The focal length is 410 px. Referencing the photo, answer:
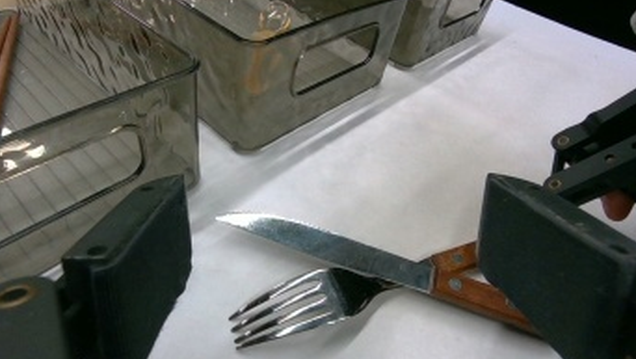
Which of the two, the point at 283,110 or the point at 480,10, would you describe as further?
the point at 480,10

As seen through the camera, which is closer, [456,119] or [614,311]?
[614,311]

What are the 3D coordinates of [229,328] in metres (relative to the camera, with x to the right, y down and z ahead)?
(-0.038, 0.064, 0.173)

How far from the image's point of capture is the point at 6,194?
0.197m

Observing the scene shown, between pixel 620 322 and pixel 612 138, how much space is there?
5.97 inches

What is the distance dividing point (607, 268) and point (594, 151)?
5.93 inches

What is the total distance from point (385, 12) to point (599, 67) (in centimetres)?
29.8

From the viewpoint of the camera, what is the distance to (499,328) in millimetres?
196

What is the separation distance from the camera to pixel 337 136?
27.7 cm

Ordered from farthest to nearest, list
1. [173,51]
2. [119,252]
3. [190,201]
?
[190,201]
[173,51]
[119,252]

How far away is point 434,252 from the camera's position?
22.1 centimetres

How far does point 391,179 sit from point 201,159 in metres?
0.118

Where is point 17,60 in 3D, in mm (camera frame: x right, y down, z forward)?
(-214, -85, 275)

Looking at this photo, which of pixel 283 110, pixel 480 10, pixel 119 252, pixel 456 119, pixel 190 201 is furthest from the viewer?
pixel 480 10

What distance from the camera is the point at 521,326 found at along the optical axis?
0.191 metres

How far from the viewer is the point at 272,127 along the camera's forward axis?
24.9cm

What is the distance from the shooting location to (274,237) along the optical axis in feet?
0.637

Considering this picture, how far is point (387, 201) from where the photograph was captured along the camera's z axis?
0.242 m

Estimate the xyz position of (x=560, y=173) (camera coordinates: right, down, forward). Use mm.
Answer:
(111, -3, 188)

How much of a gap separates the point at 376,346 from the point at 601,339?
0.397 feet

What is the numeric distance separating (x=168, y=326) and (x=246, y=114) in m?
0.117

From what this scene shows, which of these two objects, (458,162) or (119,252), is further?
(458,162)

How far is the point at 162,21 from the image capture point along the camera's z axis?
236mm
